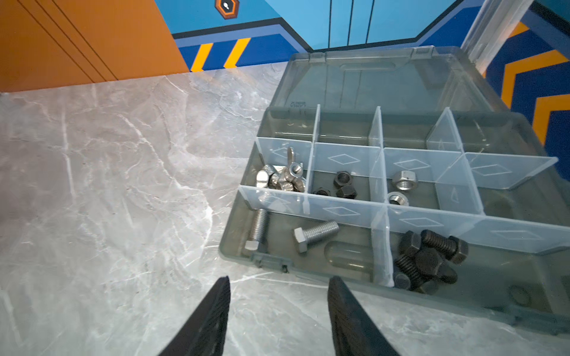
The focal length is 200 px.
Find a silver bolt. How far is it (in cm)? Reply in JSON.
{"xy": [307, 236], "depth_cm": 20.9}
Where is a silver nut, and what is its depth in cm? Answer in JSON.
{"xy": [404, 179], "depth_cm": 22.4}
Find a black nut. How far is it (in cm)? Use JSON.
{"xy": [343, 178], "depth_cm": 25.4}
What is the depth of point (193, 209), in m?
0.274
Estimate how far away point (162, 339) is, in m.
0.200
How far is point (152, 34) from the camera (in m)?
0.418
